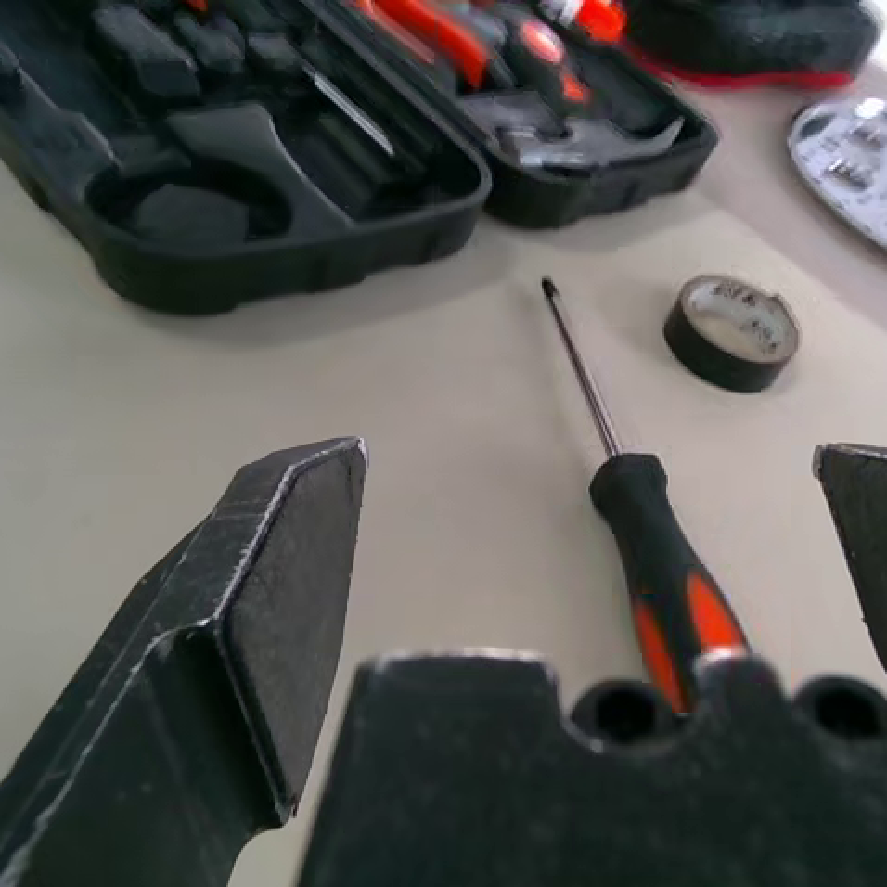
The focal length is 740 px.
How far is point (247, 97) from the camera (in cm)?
28.7
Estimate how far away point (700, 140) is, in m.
0.351
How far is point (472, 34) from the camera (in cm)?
35.3
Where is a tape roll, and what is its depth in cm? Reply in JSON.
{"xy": [732, 333], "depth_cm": 28.8}
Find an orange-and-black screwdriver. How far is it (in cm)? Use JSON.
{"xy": [683, 613], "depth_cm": 19.3}
